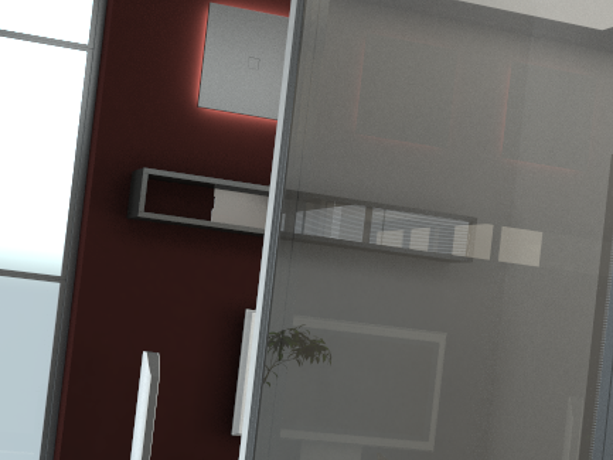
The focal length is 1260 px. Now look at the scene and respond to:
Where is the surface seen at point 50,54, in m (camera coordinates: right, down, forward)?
(-1.64, -1.12, 7.98)

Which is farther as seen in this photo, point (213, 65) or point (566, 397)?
point (213, 65)

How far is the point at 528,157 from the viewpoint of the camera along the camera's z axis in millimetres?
2404

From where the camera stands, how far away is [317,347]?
3.24m

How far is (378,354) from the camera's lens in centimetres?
290

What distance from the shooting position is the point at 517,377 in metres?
2.33

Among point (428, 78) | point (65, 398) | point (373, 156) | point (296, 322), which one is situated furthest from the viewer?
point (65, 398)

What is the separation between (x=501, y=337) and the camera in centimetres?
240

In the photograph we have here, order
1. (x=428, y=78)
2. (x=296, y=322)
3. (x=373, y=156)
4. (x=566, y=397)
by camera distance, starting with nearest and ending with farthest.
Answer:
(x=566, y=397) → (x=428, y=78) → (x=373, y=156) → (x=296, y=322)

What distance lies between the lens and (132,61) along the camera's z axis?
7947 mm

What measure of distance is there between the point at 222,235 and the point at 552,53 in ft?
19.2

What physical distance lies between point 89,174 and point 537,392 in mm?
5968

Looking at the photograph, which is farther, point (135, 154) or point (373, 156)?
point (135, 154)

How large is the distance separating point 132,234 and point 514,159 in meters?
5.67

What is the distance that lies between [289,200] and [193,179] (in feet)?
13.9

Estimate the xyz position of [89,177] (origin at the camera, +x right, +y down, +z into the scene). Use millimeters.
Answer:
(-1373, -332, 7906)

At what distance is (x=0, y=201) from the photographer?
7826 mm

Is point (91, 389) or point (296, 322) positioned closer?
point (296, 322)

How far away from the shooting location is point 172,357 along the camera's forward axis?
798cm

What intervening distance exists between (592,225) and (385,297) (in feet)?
2.63

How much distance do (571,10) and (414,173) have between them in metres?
0.63

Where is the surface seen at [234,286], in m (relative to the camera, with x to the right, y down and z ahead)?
(-0.47, 0.37, 8.15)

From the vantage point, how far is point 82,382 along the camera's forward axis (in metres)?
7.76
